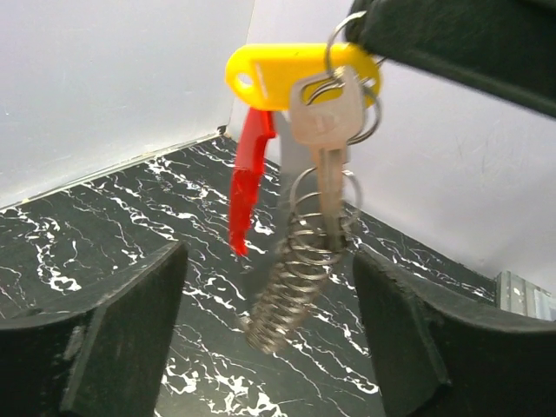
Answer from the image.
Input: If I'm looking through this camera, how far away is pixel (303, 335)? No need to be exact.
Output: About 46 cm.
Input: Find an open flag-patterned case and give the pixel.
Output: Not in frame.
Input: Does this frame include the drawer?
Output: No.
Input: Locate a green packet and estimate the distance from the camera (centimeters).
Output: Not in the image.
